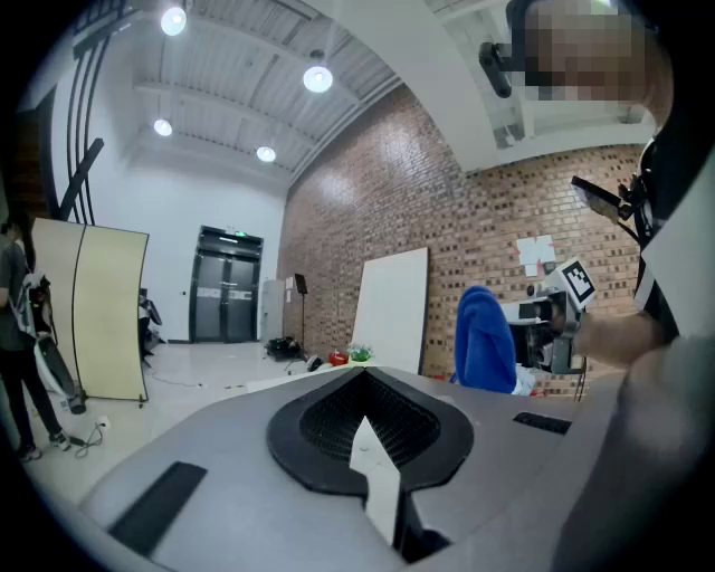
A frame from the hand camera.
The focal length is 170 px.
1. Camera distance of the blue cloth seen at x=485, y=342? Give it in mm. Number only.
178
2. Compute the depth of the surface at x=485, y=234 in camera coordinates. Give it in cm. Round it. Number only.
132
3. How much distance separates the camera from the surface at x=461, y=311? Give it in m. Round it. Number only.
0.21
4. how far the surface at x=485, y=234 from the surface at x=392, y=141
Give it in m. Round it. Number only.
2.17
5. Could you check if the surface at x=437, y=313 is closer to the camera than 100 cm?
nope
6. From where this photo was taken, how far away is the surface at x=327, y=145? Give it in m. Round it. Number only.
3.93
